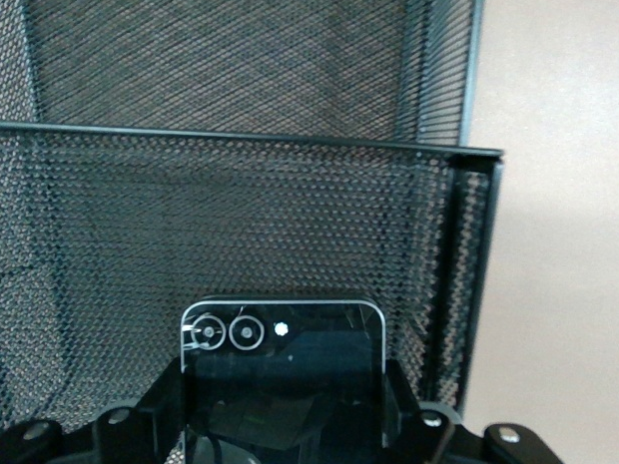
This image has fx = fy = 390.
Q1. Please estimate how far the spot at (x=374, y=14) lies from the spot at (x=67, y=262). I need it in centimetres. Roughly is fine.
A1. 27 cm

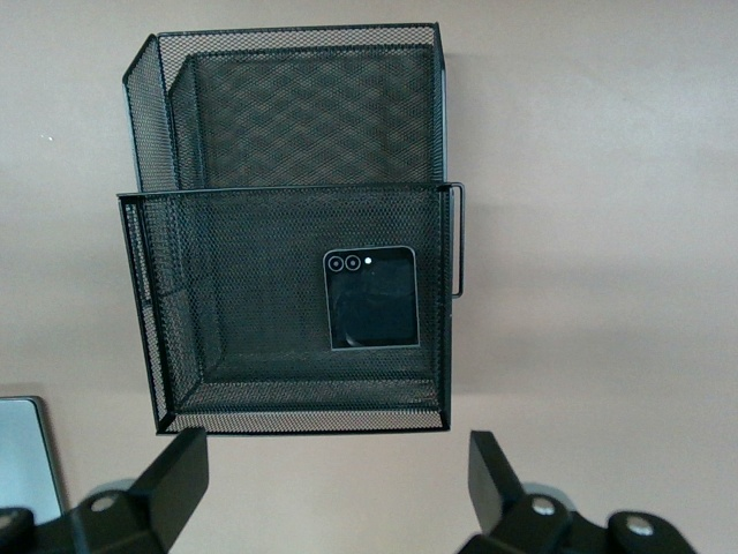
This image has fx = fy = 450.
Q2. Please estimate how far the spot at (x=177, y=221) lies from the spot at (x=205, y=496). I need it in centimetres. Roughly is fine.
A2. 37 cm

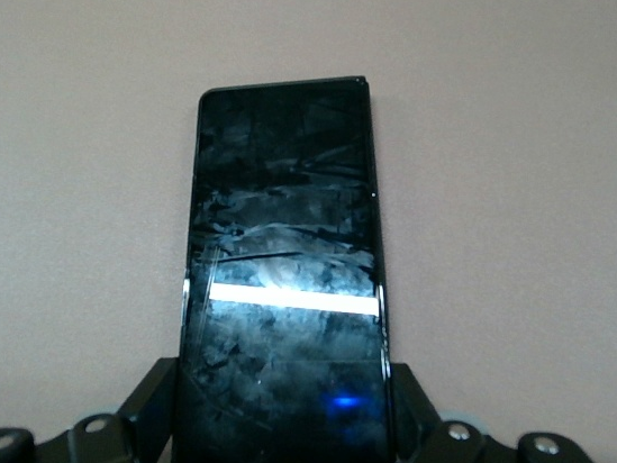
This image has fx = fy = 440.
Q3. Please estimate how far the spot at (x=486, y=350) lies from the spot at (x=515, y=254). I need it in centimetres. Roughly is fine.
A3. 4 cm

